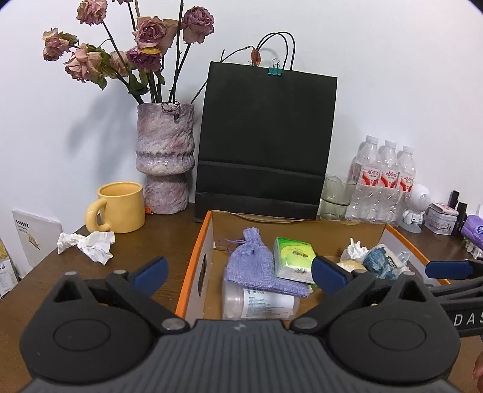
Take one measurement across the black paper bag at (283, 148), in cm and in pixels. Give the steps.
True size ≈ 25.0 cm
Endpoints: (199, 140), (329, 153)
Size in the image = sqrt((329 - 199)^2 + (153 - 140)^2) = 131 px
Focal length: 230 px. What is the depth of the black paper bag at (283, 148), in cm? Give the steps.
Depth = focal length * true size / size in the image = 230 * 25.0 / 131 = 43.9 cm
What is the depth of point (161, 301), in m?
0.251
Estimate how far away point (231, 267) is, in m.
0.247
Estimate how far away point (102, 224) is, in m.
0.376
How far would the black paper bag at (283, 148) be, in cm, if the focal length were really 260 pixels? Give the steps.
Depth = focal length * true size / size in the image = 260 * 25.0 / 131 = 49.6 cm
